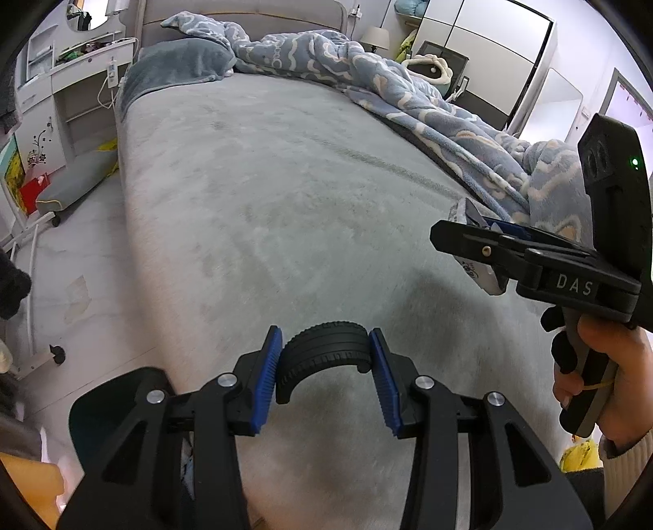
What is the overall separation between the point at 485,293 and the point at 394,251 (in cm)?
11.1

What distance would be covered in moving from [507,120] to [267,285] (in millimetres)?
2206

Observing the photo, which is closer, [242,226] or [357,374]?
[357,374]

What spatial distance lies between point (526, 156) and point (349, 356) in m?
0.564

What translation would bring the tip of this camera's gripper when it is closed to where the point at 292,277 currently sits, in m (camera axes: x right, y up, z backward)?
(-0.023, 0.029, -0.054)

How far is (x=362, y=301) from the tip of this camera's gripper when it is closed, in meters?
0.060

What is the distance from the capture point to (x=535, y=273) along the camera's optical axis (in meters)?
0.073

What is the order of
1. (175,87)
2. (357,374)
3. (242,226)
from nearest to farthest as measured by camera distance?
1. (357,374)
2. (242,226)
3. (175,87)

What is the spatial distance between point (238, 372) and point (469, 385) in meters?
0.164

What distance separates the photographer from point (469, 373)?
0.159m

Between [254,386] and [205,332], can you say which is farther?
[205,332]

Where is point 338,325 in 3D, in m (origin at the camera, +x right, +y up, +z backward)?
(0.006, -0.024, -0.108)

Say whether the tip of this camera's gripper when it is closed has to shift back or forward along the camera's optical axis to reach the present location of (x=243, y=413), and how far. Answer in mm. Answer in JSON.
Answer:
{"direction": "back", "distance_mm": 65}

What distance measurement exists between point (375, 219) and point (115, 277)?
0.761m

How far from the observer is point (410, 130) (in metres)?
0.469

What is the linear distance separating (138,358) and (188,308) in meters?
0.509

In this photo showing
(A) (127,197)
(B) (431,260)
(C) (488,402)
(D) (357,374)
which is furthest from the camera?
(A) (127,197)

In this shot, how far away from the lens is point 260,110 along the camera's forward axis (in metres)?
0.408

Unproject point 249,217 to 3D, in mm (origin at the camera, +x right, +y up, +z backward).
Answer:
(-68, 48, -217)

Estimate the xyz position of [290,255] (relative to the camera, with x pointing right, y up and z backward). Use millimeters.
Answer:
(-27, 12, -199)

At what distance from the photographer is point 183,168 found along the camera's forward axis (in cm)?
25.1

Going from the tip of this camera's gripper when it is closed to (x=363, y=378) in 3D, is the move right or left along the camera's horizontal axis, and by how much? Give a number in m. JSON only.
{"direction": "right", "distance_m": 0.025}

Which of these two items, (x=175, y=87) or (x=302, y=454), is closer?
(x=302, y=454)

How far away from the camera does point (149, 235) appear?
20.1 cm

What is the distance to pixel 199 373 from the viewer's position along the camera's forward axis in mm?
143

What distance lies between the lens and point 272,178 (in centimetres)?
25.9

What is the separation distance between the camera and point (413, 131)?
45.9 cm
